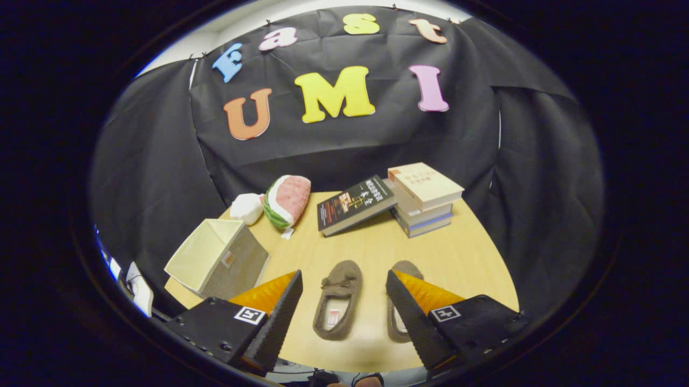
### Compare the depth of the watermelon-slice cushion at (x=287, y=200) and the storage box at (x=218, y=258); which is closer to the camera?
The storage box, I think.

